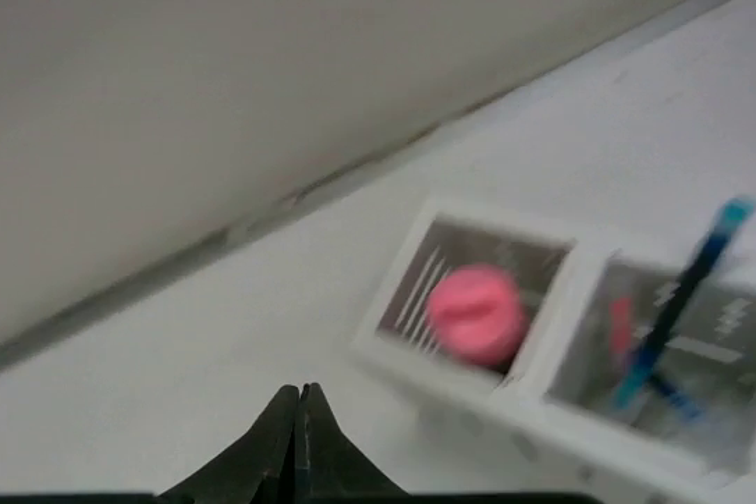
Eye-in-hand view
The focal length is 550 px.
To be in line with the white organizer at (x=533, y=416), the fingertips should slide 10 centimetres right.
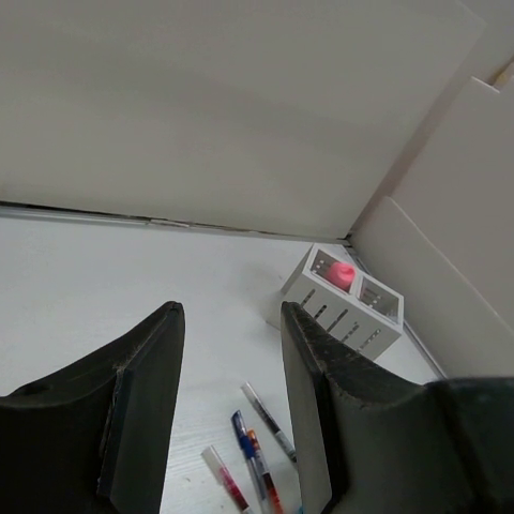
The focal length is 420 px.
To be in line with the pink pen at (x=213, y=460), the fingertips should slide 4 centimetres left.
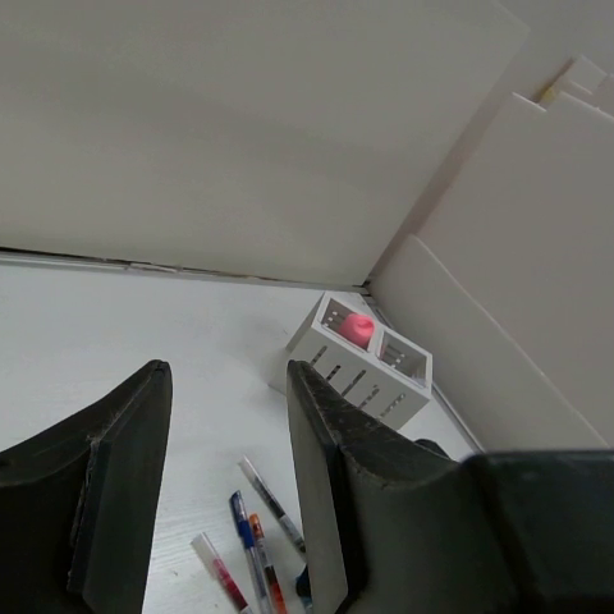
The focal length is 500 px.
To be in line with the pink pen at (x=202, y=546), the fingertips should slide 4 centimetres left.
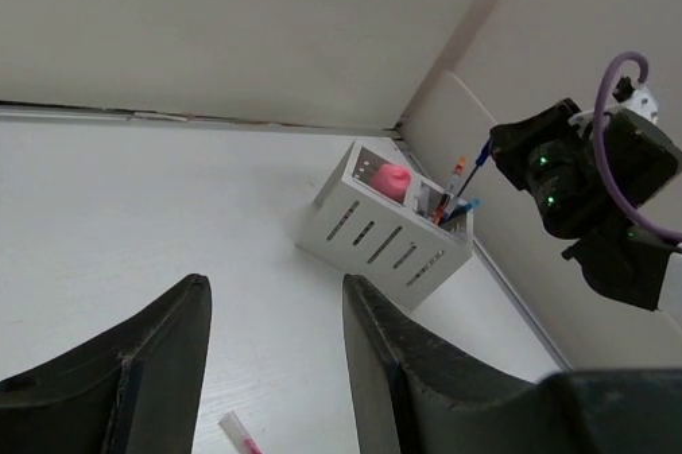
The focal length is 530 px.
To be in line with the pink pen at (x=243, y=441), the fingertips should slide 4 centimetres left.
